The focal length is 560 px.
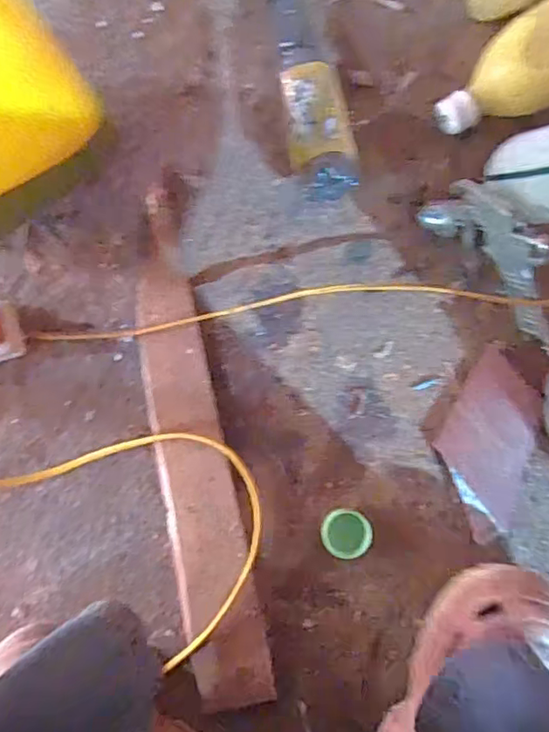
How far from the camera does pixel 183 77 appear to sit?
1.740 ft

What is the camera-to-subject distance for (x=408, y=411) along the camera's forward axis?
53.0 cm

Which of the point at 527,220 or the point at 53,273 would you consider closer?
the point at 527,220

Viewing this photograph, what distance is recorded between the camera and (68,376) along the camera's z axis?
1.703ft

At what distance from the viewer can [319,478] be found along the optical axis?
526 millimetres

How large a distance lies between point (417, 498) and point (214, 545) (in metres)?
0.193

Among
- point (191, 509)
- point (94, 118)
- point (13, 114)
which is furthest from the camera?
point (191, 509)

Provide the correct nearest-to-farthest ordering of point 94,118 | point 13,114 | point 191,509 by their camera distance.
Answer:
point 13,114
point 94,118
point 191,509

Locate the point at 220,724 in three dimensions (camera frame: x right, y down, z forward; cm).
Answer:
(-4.9, 32.6, 51.6)

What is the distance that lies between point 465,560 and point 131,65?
22.07 inches

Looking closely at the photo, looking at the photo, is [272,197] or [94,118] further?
[272,197]

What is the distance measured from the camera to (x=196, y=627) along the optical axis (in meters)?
0.509

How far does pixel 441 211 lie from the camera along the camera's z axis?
50.5cm

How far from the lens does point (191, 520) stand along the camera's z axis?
1.687ft

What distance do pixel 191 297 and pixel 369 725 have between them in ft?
1.404

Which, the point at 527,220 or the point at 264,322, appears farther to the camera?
the point at 264,322

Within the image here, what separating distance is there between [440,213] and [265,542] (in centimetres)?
33.8

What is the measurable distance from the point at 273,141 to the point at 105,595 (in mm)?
451

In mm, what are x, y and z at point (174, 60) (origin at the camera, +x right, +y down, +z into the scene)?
(-96, -291, 532)

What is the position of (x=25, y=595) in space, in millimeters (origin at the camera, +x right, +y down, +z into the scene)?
(-226, 208, 514)

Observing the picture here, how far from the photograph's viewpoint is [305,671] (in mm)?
522

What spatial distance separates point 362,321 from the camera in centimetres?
53.4

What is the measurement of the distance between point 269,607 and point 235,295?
11.39 inches
